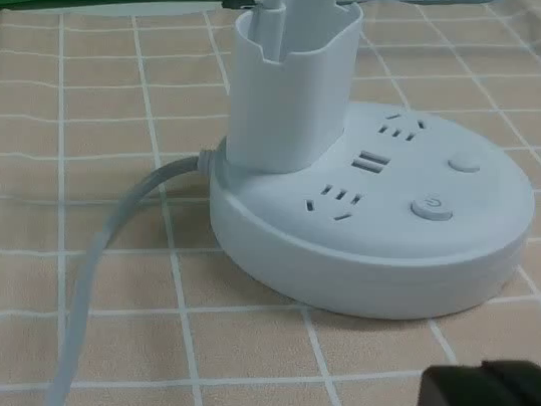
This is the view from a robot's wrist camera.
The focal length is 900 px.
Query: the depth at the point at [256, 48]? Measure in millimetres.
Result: approx. 363 millimetres
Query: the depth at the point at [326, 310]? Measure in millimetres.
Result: approx. 372 millimetres
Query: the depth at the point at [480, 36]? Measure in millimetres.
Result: approx. 617 millimetres
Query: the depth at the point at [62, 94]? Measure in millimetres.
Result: approx. 510 millimetres
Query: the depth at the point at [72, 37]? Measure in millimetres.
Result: approx. 573 millimetres
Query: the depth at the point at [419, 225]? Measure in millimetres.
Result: approx. 369 millimetres
